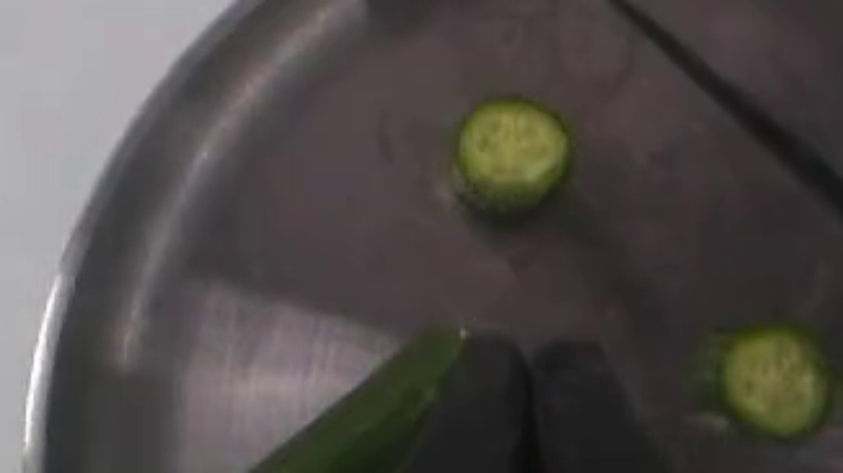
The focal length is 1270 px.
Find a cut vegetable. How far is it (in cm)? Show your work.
Position in the image: (766, 373)
Opposite edges: (709, 382), (831, 382)
Apparent size = 831 - 709 = 122 px
Actual size ≈ 2.7 cm
Distance = focal length × actual size / apparent size = 1270 × 2.7 / 122 = 28.1 cm
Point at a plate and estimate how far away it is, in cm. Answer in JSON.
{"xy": [272, 228], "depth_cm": 28.3}
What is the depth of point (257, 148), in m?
0.288
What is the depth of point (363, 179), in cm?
29.2
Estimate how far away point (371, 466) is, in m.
0.252
